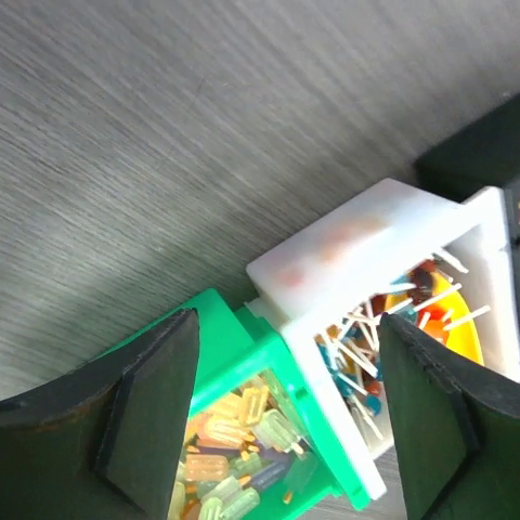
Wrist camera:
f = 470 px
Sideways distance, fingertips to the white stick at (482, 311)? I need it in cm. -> Around 10.8 centimeters to the right.
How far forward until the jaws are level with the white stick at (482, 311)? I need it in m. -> Something like 0.066 meters.
